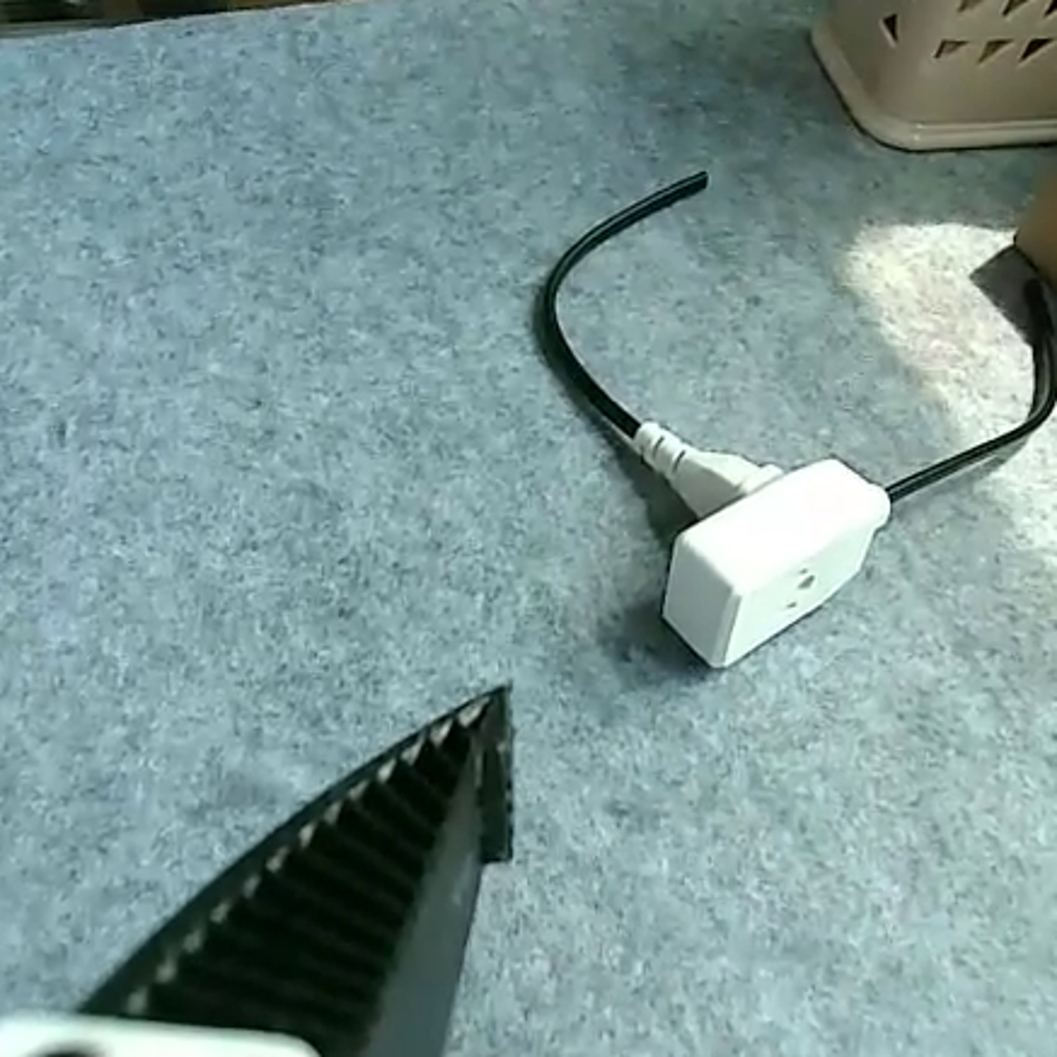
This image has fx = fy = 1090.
Tell me how long the white plug at (770, 557) is, end to end. Use cm. No need to be exact. 6 cm
How far into the scene is the white plug at (770, 557), counting from the camera (cm)? No need to be exact. 22 cm
